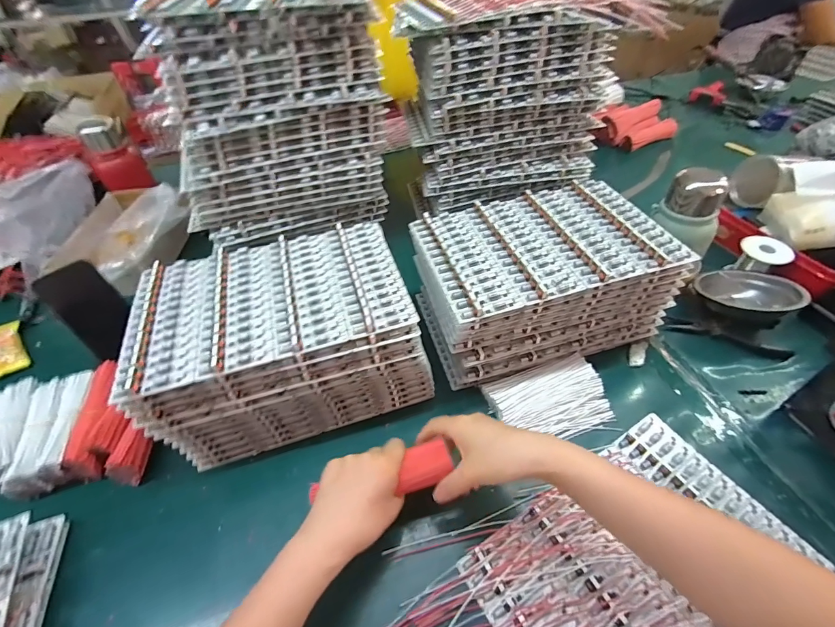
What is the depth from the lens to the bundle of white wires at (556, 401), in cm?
49.7
